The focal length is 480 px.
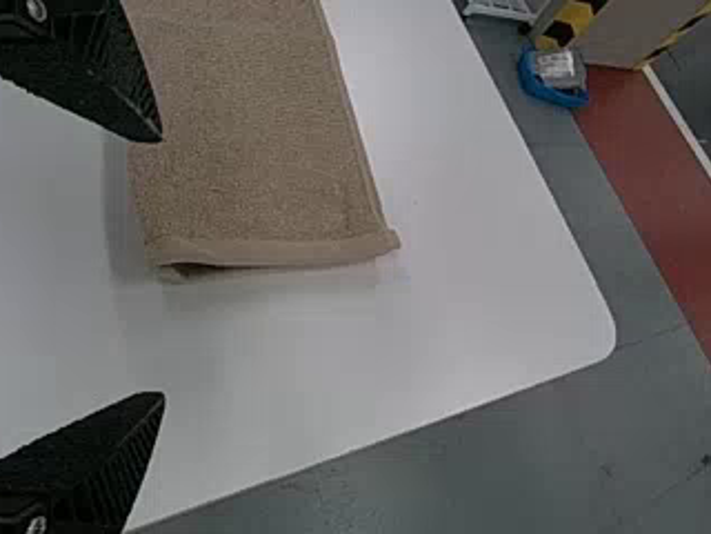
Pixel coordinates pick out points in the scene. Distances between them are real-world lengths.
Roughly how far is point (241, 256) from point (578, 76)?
84.84 inches

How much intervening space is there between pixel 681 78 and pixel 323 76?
3.276m

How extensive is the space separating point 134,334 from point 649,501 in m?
1.632

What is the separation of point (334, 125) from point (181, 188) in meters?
0.136

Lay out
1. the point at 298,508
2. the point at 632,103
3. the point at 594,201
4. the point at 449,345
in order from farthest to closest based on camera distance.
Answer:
1. the point at 632,103
2. the point at 594,201
3. the point at 298,508
4. the point at 449,345

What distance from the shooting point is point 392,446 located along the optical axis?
115.4 cm

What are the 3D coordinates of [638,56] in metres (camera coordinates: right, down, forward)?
(1.480, -1.098, 2.493)

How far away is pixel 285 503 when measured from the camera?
1.004m

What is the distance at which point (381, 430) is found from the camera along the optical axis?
294 mm

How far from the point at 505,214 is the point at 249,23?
26.7 cm

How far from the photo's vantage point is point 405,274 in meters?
0.350

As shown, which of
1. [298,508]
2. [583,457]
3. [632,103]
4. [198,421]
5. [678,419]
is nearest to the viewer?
[198,421]

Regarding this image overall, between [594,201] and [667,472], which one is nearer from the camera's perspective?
[667,472]

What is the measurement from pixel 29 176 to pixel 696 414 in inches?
78.59

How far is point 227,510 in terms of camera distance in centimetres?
95.4

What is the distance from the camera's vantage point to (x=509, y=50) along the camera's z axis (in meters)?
2.149

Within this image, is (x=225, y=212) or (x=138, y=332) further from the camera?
(x=225, y=212)

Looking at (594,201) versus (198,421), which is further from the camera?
(594,201)

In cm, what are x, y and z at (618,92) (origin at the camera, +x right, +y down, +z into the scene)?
(133.7, -88.7, 242.8)

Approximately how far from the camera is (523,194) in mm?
443

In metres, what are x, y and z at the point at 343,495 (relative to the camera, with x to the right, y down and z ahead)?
(-0.027, 0.502, 1.060)

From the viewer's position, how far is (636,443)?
146.9cm

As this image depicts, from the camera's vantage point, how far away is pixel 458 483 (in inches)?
46.39
